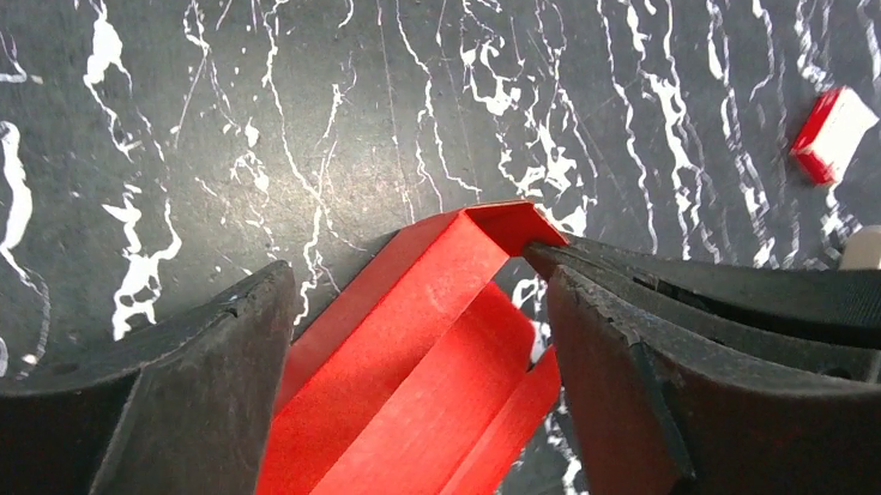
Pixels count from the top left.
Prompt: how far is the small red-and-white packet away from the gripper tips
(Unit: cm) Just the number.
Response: 40.2

